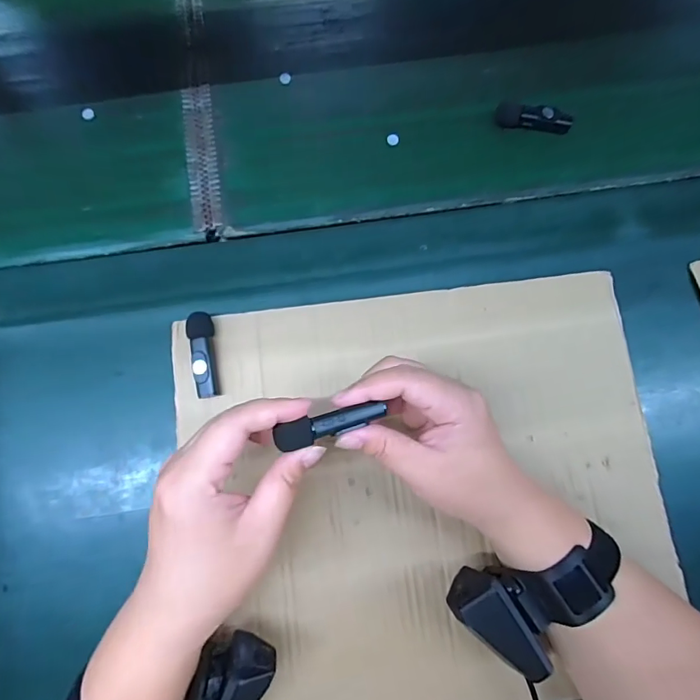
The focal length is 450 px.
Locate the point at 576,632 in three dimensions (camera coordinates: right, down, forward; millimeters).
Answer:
(136, 170, 271)

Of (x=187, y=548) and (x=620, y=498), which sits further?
(x=620, y=498)

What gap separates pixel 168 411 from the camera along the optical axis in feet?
1.124

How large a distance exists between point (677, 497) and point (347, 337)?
0.268 meters

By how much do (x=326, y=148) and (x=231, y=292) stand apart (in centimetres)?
15.8

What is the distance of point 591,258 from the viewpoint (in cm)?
36.1

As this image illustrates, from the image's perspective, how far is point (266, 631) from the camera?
0.311m

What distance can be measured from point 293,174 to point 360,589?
337mm

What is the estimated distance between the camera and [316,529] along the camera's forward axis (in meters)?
0.324

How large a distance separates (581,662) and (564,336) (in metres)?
0.217

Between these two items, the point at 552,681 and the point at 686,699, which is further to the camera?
the point at 552,681

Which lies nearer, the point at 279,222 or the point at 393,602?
the point at 393,602

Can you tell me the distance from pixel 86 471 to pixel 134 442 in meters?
0.040

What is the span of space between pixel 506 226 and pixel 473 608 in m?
0.286

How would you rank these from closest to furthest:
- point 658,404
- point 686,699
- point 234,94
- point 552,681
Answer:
1. point 686,699
2. point 552,681
3. point 658,404
4. point 234,94

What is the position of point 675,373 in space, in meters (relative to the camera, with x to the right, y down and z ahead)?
(0.251, 0.018, 0.346)

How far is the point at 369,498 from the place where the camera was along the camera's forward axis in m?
0.328

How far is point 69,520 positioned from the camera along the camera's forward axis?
13.04 inches

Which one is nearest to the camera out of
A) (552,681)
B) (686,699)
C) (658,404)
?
(686,699)

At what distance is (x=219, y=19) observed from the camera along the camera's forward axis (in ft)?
1.402

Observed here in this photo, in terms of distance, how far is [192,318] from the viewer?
1.112ft

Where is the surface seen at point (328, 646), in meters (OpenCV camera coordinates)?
(-0.015, 0.206, 0.311)

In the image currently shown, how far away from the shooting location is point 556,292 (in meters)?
0.356
